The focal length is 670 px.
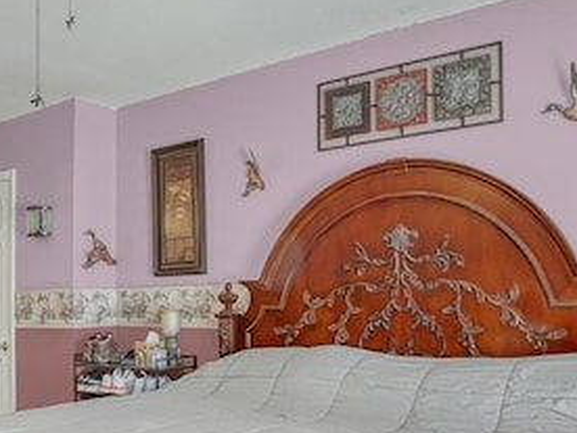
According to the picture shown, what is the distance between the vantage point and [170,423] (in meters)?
2.24

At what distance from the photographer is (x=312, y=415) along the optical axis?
2.50 metres

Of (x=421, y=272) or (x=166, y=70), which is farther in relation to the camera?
(x=166, y=70)

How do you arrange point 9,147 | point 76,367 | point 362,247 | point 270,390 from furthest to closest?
point 9,147 → point 76,367 → point 362,247 → point 270,390

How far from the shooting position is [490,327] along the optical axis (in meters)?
2.84

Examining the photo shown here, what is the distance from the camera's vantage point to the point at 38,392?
4.21m

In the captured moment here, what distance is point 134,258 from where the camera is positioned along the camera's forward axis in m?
4.25

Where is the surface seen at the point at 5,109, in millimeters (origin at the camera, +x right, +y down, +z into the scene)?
(-1900, -696, 4504)

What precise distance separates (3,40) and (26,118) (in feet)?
4.19

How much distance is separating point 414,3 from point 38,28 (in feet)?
5.71

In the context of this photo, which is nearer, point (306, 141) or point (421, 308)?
point (421, 308)

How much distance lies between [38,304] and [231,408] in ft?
7.30

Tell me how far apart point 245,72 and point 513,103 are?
4.93 feet

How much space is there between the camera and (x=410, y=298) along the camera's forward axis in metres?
3.04

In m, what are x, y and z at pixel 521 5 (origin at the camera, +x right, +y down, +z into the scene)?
(0.98, -0.87, 3.06)

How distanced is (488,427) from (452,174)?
1243mm

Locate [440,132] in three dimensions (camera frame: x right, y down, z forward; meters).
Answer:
(0.68, -0.36, 3.19)

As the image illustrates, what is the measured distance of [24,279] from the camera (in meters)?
4.42

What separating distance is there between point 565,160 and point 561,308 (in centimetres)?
61

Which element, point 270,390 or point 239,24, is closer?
point 270,390

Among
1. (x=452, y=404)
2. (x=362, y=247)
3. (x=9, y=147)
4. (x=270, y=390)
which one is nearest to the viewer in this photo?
(x=452, y=404)

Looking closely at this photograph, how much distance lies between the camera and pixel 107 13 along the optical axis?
3.12 meters

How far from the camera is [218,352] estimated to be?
3699mm
